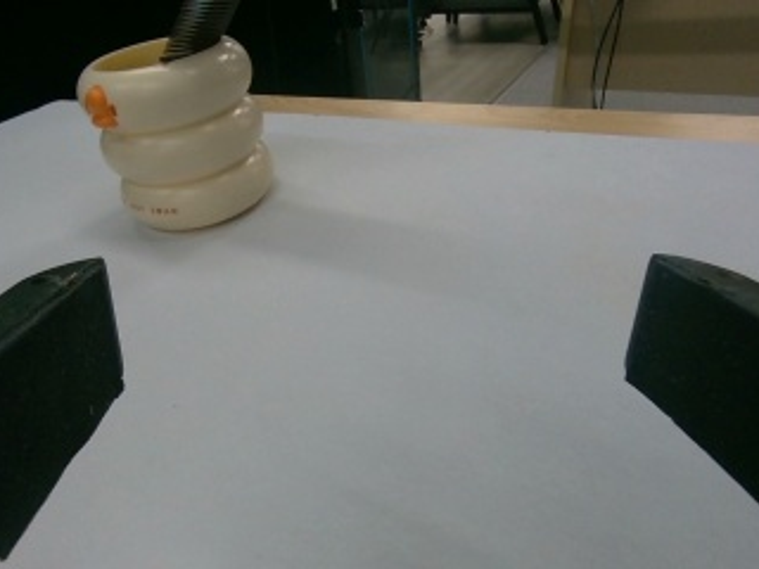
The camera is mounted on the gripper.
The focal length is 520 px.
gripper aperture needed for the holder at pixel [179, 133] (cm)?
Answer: 9.7
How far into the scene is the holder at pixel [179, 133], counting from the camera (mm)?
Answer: 291
